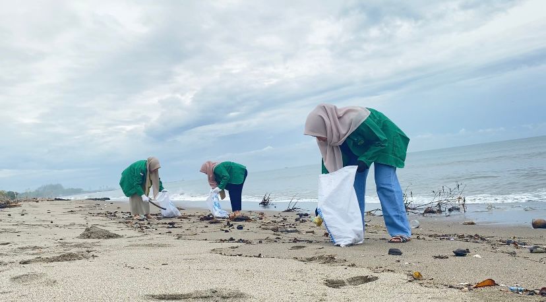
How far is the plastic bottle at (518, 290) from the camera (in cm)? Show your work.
Edges: (508, 287), (525, 291)
Actual span ≈ 9.6 cm
Span in the image = √((525 - 508)² + (291 - 287)²) = 17 px
Focal length ≈ 440 px
Depth = focal length × actual span / span in the image = 440 × 9.6 / 17 = 248.5 cm
